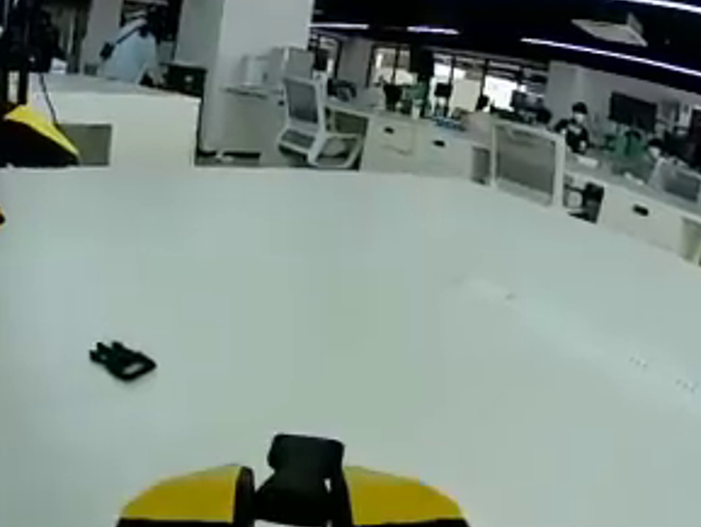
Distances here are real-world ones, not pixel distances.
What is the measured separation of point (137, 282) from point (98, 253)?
5.8cm

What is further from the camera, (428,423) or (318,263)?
(318,263)

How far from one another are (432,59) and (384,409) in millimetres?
5298

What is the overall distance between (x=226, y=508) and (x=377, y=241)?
0.434 meters

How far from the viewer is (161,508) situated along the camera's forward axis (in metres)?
0.087

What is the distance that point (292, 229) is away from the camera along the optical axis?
501mm

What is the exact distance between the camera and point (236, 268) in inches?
14.70

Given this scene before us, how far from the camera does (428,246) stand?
21.19 inches

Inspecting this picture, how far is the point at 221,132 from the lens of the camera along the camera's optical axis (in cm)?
463.1

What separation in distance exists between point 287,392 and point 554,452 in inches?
5.36

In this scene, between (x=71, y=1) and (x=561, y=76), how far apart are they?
521.3cm

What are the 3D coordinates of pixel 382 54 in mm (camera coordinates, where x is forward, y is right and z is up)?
(5315, 380, 2290)

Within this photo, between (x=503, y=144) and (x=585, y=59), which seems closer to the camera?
(x=503, y=144)

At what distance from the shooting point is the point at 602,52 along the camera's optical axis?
175.64 inches

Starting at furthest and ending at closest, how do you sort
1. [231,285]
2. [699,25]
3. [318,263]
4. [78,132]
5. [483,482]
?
1. [699,25]
2. [78,132]
3. [318,263]
4. [231,285]
5. [483,482]

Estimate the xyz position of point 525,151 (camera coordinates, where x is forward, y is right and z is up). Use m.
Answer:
(2.351, 0.856, 0.534)

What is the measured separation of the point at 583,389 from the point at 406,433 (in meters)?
0.141

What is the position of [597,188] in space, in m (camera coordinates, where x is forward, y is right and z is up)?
(2.287, 1.219, 0.357)

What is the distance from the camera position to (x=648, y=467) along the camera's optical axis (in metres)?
0.223

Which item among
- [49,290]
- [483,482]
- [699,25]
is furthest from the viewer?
[699,25]

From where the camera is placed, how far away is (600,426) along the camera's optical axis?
0.258 meters

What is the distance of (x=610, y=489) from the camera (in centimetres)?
20.4

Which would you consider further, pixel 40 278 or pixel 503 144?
pixel 503 144
